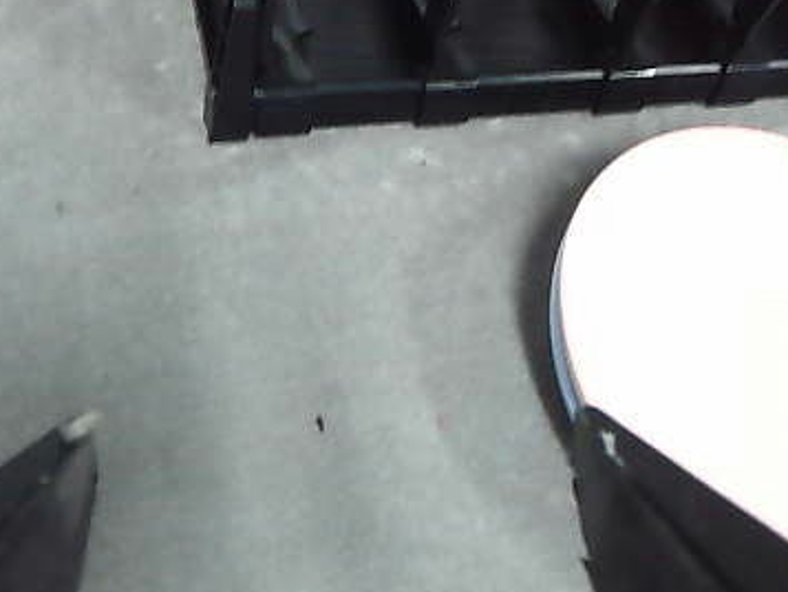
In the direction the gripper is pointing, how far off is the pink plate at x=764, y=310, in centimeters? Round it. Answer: That'd be 26 centimeters.
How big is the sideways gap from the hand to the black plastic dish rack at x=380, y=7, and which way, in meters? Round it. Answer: My estimate is 0.02 meters to the right.
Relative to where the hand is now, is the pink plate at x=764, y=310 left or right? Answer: The answer is right.
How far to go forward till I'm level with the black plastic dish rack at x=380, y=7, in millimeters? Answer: Approx. 340 millimeters.
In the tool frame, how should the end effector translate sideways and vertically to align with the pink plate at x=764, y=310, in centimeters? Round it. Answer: Move the gripper 17 centimeters to the right and 11 centimeters down.
